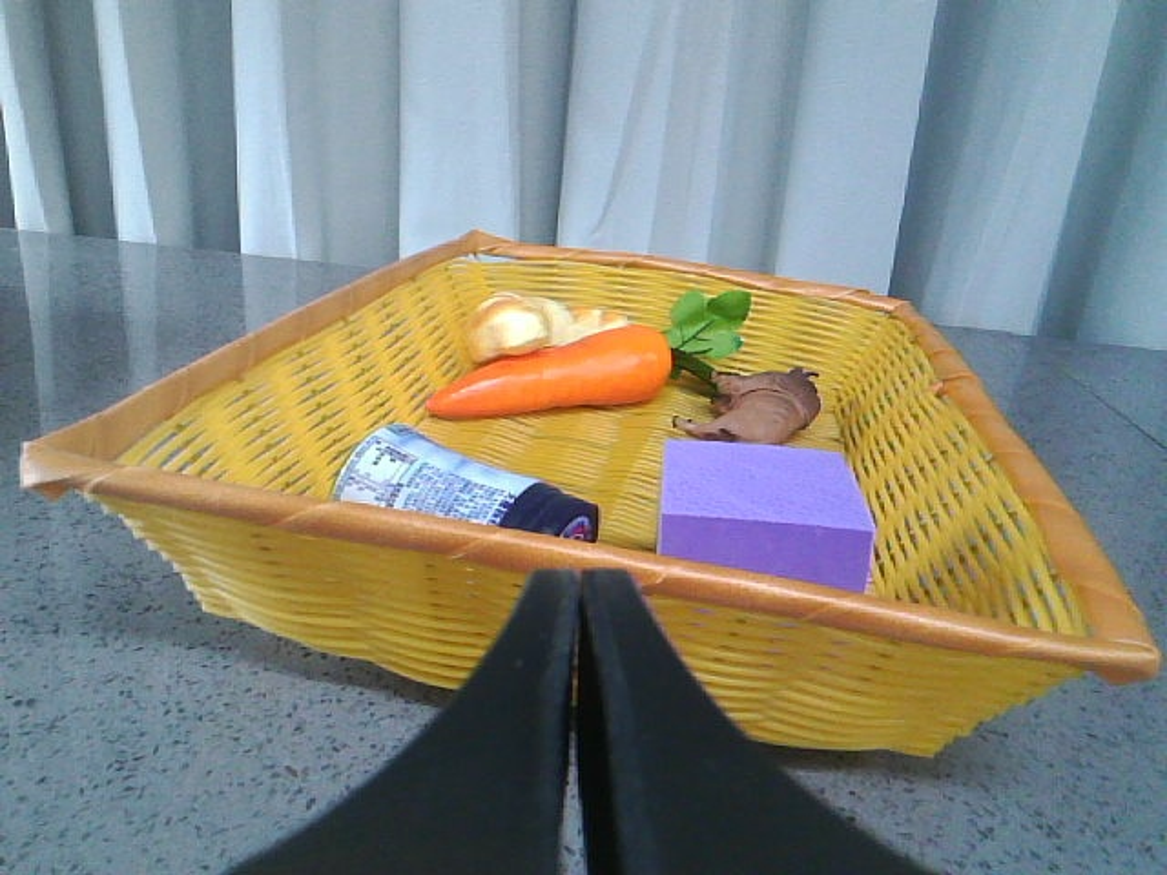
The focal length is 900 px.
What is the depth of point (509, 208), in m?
0.730
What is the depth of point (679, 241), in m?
0.740
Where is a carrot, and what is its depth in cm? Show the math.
Pixel: (617, 365)
Endpoints: (436, 392), (672, 358)
Span in the image = √((672 − 436)² + (392 − 358)²) = 238 px
Physical span ≈ 13.1 cm
Depth = focal length × physical span ÷ span in the image = 900 × 13.1 ÷ 238 = 49.5 cm
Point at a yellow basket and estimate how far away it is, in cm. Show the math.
Pixel: (998, 600)
Endpoints: (122, 401), (1112, 565)
Span in the image = √((1112 − 122)² + (565 − 401)²) = 1003 px
Physical span ≈ 28.8 cm
Depth = focal length × physical span ÷ span in the image = 900 × 28.8 ÷ 1003 = 25.8 cm
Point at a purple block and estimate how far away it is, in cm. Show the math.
Pixel: (763, 509)
Endpoints: (662, 498), (873, 525)
Span in the image = √((873 − 662)² + (525 − 498)²) = 213 px
Physical span ≈ 6.1 cm
Depth = focal length × physical span ÷ span in the image = 900 × 6.1 ÷ 213 = 25.8 cm
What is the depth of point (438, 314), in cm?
49.5
